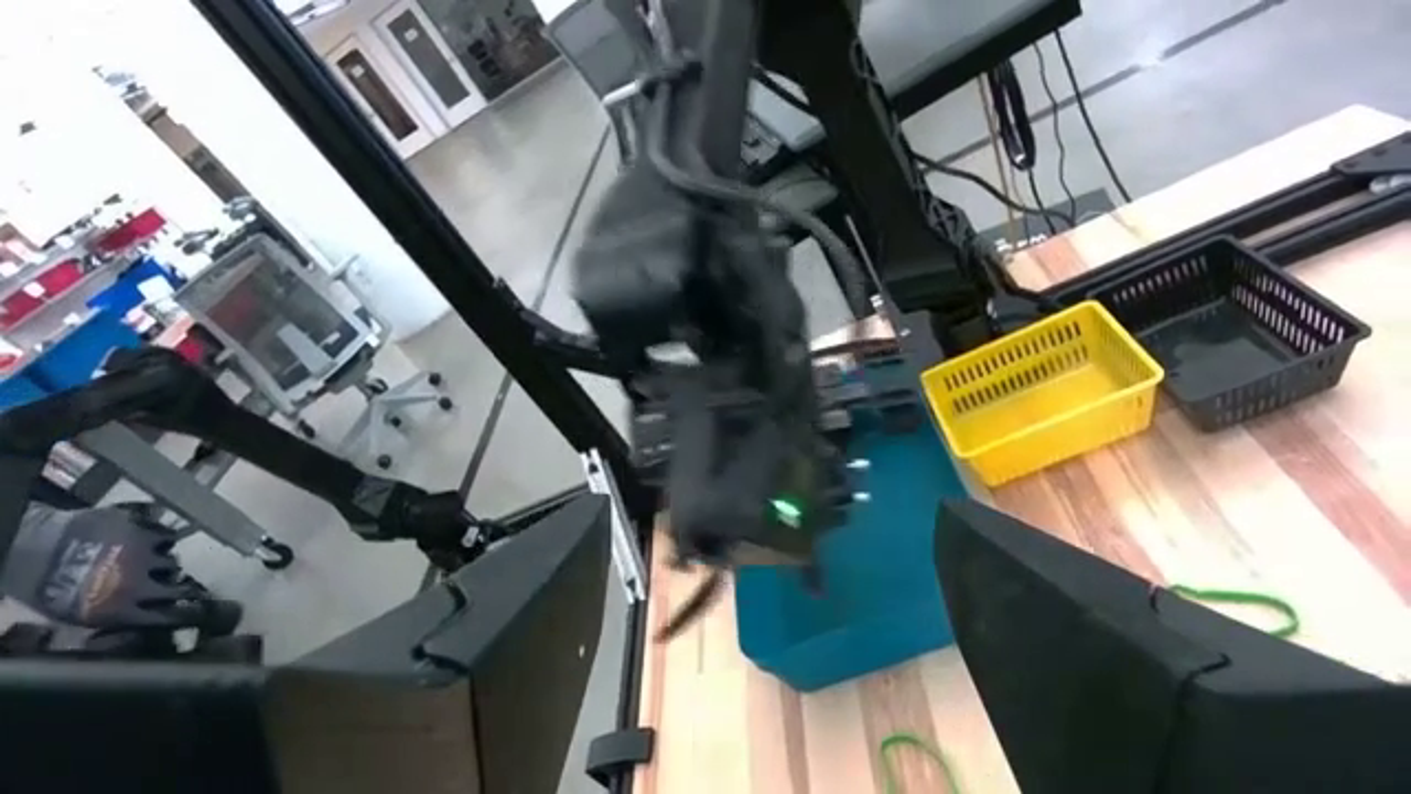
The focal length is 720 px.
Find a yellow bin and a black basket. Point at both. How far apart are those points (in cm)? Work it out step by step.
Yellow bin: pixel (1046, 393), depth ≈ 60.6 cm
Black basket: pixel (1251, 340), depth ≈ 54.3 cm
Gap across the image ≈ 13.4 cm
Depth gap = 60.6 − 54.3 = 6.3 cm
Straight-line distance = √(gap across the image² + depth gap²) = √(13.4² + 6.3²) = 14.8 cm
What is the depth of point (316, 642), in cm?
253.6
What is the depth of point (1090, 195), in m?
2.114
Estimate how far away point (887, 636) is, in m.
0.473
